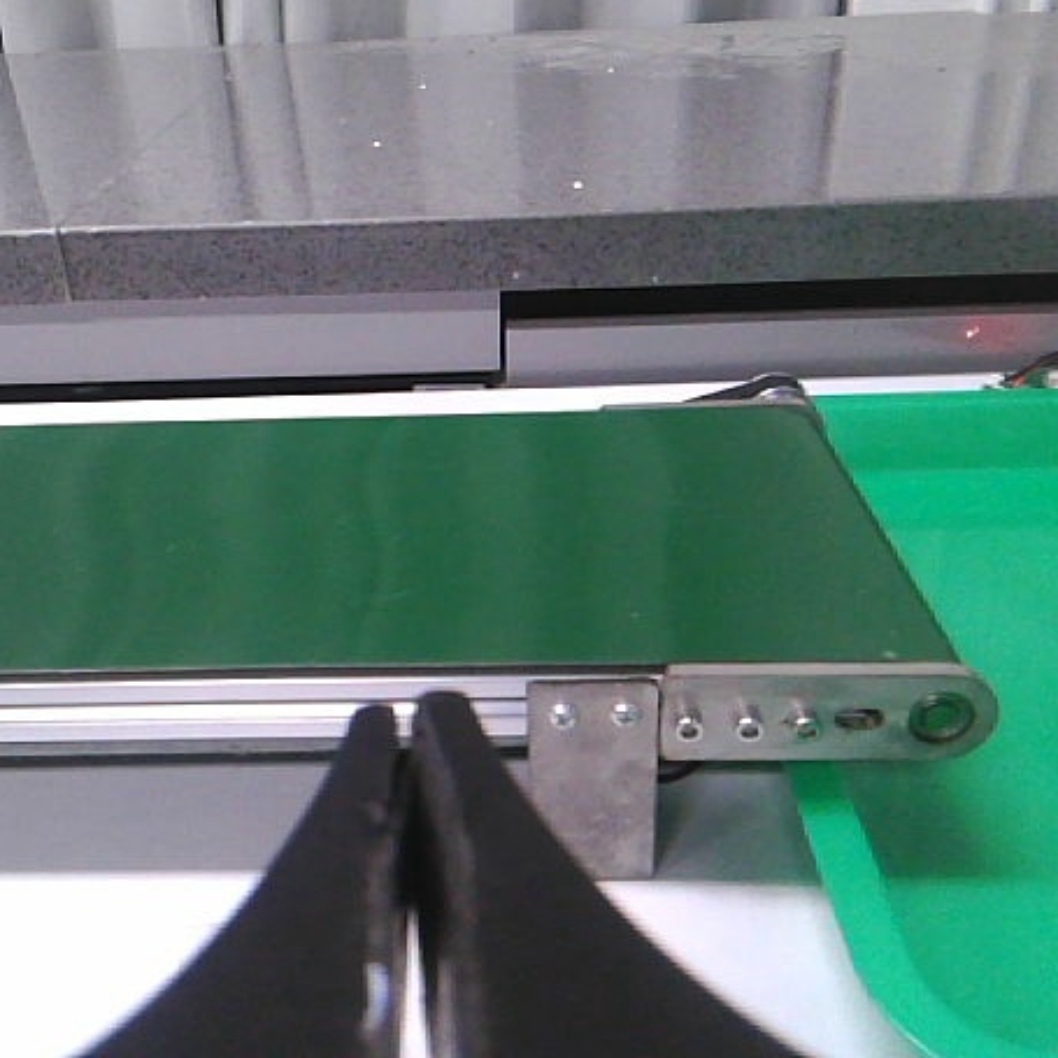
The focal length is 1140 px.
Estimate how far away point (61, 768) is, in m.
0.37
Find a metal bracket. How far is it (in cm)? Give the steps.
Pixel: (589, 726)
Edge pixels: (531, 777), (656, 777)
Size in pixels = 656 - 531 = 125 px
True size ~ 3.3 cm
Distance from the camera = focal length * true size / size in pixels = 1140 * 3.3 / 125 = 30.1 cm
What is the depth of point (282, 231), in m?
0.57
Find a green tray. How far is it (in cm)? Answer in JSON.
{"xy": [989, 873], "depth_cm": 31.4}
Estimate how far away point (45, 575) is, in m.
0.34
